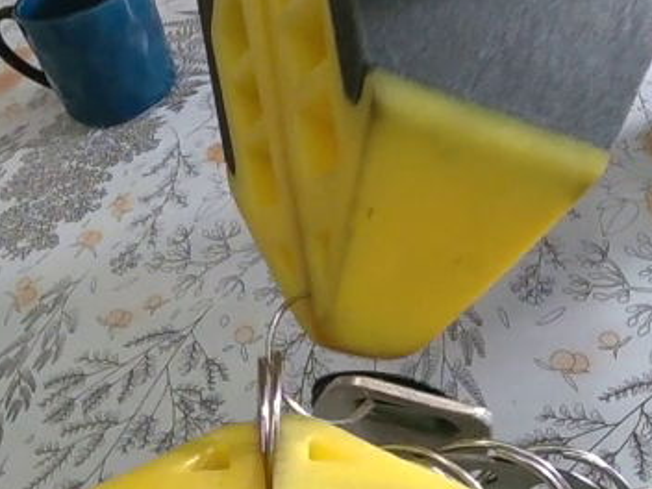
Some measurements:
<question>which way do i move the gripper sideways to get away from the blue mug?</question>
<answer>right</answer>
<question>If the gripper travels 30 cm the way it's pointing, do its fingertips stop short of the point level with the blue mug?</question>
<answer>yes</answer>
